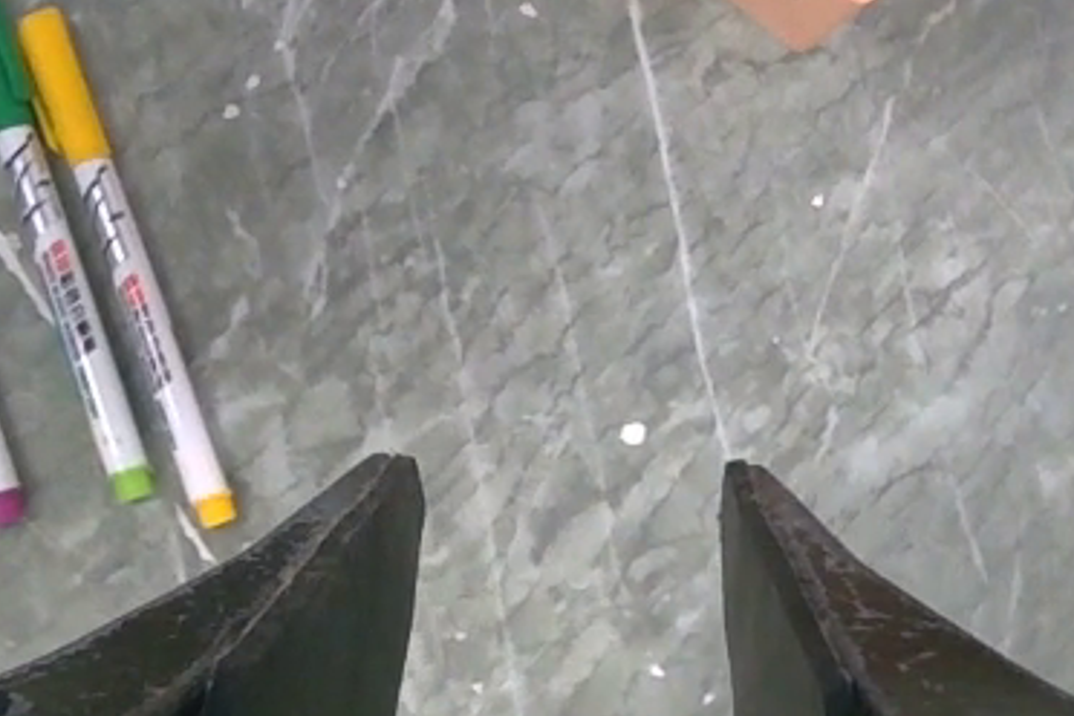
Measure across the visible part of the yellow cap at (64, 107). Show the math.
Actual size ≈ 4.0 cm
Edge pixels: (32, 12), (82, 159)
Size in pixels = √((82 - 32)² + (159 - 12)²) = 155 px
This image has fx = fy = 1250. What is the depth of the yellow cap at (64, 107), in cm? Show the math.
Depth = focal length · actual size / size in pixels = 1250 · 4.0 / 155 = 32.3 cm
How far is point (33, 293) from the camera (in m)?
0.322
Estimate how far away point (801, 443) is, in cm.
38.5
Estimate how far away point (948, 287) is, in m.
0.410
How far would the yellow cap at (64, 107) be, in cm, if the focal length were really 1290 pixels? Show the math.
Depth = focal length · actual size / size in pixels = 1290 · 4.0 / 155 = 33.3 cm
